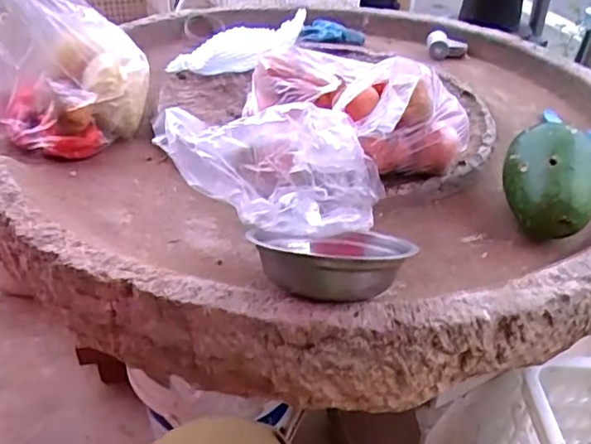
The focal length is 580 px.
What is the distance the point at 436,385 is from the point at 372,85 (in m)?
0.355

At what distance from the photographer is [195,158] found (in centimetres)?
63.0

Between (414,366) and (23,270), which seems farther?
(23,270)

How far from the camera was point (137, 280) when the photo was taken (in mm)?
567

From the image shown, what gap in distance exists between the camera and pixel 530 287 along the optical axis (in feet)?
1.809

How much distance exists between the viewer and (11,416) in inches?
43.19

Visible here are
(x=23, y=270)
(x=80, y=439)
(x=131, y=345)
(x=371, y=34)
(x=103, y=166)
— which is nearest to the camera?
(x=131, y=345)

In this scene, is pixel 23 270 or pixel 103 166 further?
pixel 103 166

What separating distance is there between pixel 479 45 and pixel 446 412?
0.783 m

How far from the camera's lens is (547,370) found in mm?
734

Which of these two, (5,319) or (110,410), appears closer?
(110,410)

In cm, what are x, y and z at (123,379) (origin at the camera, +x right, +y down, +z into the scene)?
(-34.9, 32.1, 116.9)

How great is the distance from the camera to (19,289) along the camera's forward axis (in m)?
1.471

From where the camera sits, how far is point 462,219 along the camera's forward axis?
71.3cm

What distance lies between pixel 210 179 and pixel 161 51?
1134 mm

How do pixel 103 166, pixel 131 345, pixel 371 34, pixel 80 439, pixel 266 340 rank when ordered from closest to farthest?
1. pixel 266 340
2. pixel 131 345
3. pixel 103 166
4. pixel 80 439
5. pixel 371 34

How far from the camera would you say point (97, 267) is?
1.942ft

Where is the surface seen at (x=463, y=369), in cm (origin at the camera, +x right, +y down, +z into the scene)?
(16.4, 14.4, 56.1)

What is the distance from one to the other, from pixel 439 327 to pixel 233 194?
0.816ft

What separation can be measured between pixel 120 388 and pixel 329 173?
75.0cm

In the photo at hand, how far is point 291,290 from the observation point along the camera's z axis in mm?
528

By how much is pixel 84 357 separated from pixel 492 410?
77.1 cm

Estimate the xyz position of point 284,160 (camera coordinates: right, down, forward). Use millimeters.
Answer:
(-12, -67, 624)
